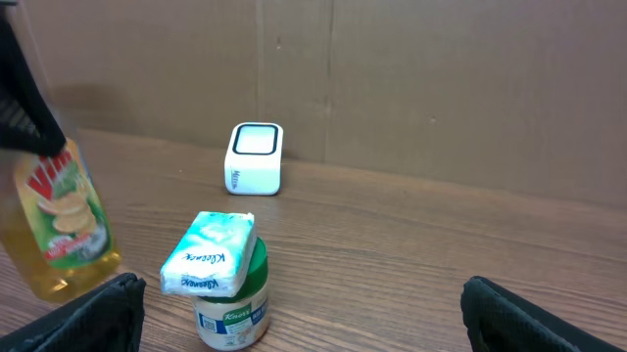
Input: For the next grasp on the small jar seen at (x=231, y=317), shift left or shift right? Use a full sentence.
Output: With respect to the fingers, the small jar seen at (x=231, y=317) is located on the left.
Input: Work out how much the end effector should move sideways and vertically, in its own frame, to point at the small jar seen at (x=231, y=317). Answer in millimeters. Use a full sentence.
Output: To center the small jar seen at (x=231, y=317) on the tool axis, the gripper moves 63 millimeters to the left and 135 millimeters down.
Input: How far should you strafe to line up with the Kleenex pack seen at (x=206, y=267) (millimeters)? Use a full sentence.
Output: Lining my fingers up with the Kleenex pack seen at (x=206, y=267) takes a sideways move of 70 millimeters to the left.
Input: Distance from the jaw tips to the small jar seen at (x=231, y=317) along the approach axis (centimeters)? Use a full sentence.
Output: Depth-wise, along the approach, the small jar seen at (x=231, y=317) lies in front of the fingers by 10.8 centimeters.
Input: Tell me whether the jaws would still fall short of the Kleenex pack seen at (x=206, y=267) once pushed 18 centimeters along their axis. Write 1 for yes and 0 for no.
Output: 0
